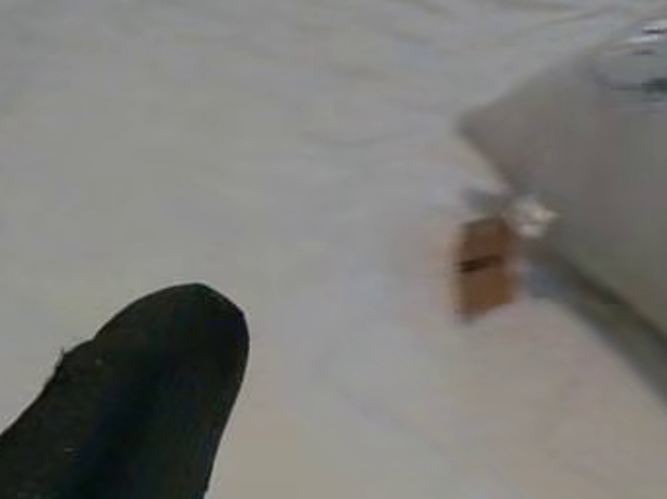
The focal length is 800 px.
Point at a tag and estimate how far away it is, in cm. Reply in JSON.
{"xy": [486, 264], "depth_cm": 39.5}
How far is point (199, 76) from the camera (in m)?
0.649
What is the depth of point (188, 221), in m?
0.494
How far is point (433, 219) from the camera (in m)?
0.468
